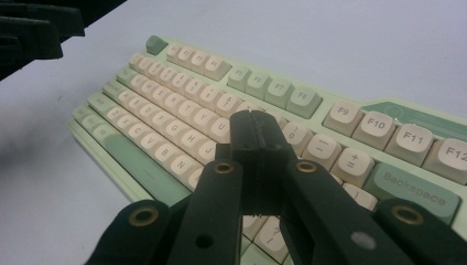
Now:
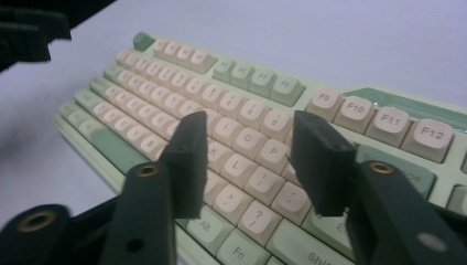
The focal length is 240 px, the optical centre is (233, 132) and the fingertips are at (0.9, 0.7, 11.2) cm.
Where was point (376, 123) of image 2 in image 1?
[397, 140]
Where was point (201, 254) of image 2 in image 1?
out of view
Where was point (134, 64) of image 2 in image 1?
[148, 69]
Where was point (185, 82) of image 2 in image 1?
[199, 89]
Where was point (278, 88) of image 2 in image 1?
[295, 100]
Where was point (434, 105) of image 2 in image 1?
[458, 122]
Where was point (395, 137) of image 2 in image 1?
[418, 156]
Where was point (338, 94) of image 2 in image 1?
[358, 108]
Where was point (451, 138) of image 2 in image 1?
out of view
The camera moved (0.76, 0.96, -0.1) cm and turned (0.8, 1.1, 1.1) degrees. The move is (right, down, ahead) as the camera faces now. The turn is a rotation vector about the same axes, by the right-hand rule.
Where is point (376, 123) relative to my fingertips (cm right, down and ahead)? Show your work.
Match in image 1: (397, 140)
Lens distortion: small
Without the rotation = (397, 140) rotated by (-0.8, -1.1, -1.1) degrees = (391, 140)
Shift in y = 140 - 123 = 17 px
Pixels from centre = 140 - 132 = 8 px
Depth = (focal length * move down - pixels from centre * move ahead) / shift = (240 * 0.96 - 8 * (-0.1)) / 17 = (230.4 - (-0.8)) / 17 = 231.2 / 17 = 13.6 cm
Right of the camera = (x - centre x) * depth / focal length = (376 - 233) * 13.6 / 240 = 8.1 cm
Down from the camera = (y - centre y) * depth / focal length = (123 - 132) * 13.6 / 240 = -0.5 cm
From the fingertips = (right, down, depth) - fingertips = (8.1, -0.5, 13.6) - (0.9, 0.7, 11.2) = (7.2, -1.2, 2.4) cm
Between the fingers? no
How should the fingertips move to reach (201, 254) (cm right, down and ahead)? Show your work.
Match in image 1: out of view, so can't triangulate
Estimated depth: about 12.7 cm
Right of the camera = (x - centre x) * depth / focal length = (201 - 233) * 12.7 / 240 = -1.7 cm
Down from the camera = (y - centre y) * depth / focal length = (254 - 132) * 12.7 / 240 = 6.5 cm
From the fingertips = (right, down, depth) - fingertips = (-1.7, 6.5, 12.7) - (0.9, 0.7, 11.2) = (-2.6, 5.8, 1.5) cm
Between the fingers? no
